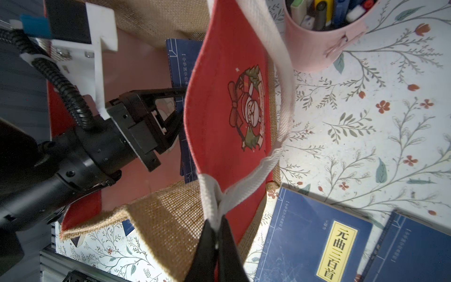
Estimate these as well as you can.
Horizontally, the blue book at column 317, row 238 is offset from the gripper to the right.
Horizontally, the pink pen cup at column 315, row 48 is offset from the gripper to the right.
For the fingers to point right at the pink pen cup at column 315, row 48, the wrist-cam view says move up.
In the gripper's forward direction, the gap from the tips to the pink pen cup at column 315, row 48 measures 6 inches.
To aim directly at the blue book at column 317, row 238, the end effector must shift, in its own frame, down.
